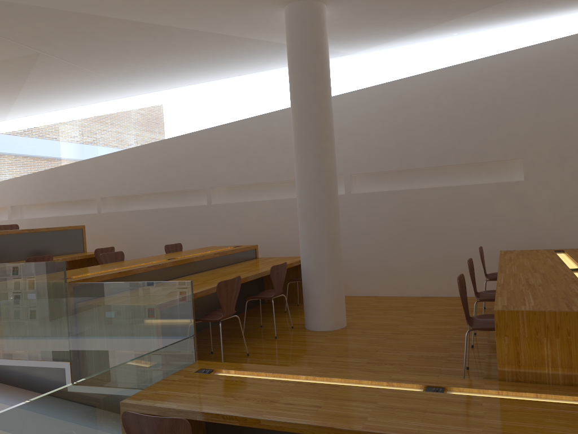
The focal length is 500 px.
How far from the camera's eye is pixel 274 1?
4.94 meters

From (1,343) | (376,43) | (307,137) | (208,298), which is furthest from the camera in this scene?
(376,43)

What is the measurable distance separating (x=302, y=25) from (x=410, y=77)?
204cm

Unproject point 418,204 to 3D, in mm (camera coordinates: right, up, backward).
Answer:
(1655, 162, -6396)

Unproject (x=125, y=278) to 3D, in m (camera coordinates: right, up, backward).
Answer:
(-1.44, -0.54, -4.40)

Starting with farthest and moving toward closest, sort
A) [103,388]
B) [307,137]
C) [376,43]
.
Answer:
[376,43] > [307,137] > [103,388]

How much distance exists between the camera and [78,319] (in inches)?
148

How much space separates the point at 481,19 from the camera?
5.66m

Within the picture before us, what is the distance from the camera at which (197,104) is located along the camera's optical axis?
780 cm

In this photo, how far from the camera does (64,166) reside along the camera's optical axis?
8.80 m

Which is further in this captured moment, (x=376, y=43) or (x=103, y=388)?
(x=376, y=43)

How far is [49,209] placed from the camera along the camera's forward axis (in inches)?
365

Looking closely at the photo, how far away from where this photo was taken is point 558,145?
18.9 ft

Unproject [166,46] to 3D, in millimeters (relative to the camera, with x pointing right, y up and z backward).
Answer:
(-1516, 2111, -6208)

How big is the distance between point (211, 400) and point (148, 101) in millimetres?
6496

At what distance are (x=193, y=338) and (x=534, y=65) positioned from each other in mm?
4968

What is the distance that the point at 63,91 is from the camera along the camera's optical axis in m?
7.79

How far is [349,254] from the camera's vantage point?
6791 millimetres

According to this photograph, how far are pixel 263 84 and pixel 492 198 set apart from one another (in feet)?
11.7

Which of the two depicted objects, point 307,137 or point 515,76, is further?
point 515,76

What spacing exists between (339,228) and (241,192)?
292 cm

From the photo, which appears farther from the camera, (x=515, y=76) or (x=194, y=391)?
(x=515, y=76)

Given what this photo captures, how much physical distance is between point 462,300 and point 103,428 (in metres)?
2.26
